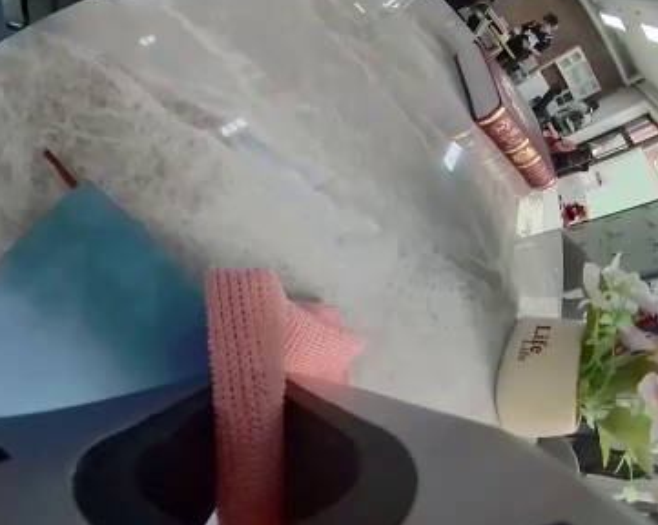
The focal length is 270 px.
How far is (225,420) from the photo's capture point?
0.075 meters

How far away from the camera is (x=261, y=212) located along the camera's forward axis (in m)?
0.135

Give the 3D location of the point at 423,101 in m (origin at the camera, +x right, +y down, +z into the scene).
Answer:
(0.108, -0.167, 0.268)

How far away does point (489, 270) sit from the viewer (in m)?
0.279

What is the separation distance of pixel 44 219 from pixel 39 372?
59 mm

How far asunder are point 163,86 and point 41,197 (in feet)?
0.280

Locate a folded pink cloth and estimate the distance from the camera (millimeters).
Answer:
(248, 383), 77 millimeters

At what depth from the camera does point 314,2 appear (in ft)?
0.664

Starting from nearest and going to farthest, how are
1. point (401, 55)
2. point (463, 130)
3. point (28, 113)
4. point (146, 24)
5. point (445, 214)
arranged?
1. point (28, 113)
2. point (146, 24)
3. point (445, 214)
4. point (401, 55)
5. point (463, 130)

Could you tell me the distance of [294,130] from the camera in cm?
15.7

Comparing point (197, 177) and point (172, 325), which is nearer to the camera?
point (172, 325)

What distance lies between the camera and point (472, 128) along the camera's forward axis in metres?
0.336

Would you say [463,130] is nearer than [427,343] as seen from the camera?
No

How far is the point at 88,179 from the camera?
0.279 feet

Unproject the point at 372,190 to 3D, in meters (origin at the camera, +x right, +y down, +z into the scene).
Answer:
(0.031, -0.049, 0.188)

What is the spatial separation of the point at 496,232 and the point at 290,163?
268 mm

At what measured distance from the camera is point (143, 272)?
0.090 meters

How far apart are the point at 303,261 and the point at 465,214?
19.5 cm
